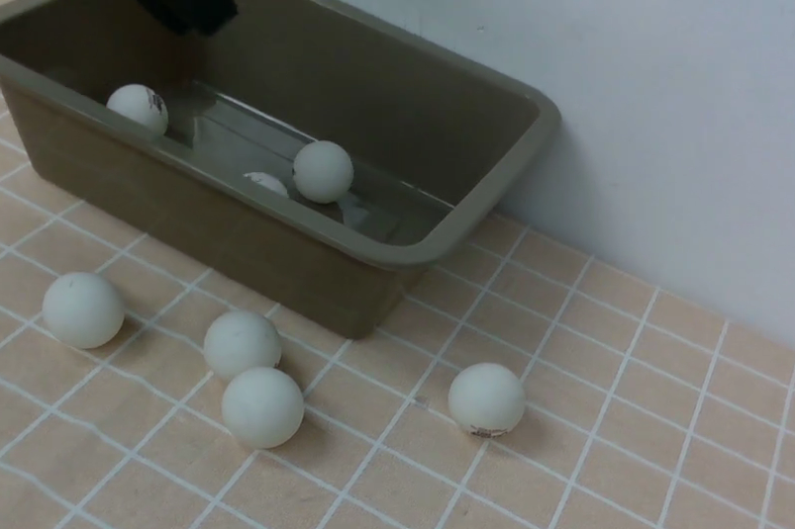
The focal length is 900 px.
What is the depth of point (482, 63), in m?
0.588
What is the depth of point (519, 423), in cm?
49.2
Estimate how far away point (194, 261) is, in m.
0.535
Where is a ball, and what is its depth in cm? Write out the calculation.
Location: (83, 308)
Endpoints: (43, 310), (124, 310)
Size in the image = 124 − 43 = 81 px
True size ≈ 3.9 cm
Depth = focal length × true size / size in the image = 900 × 3.9 / 81 = 43.3 cm
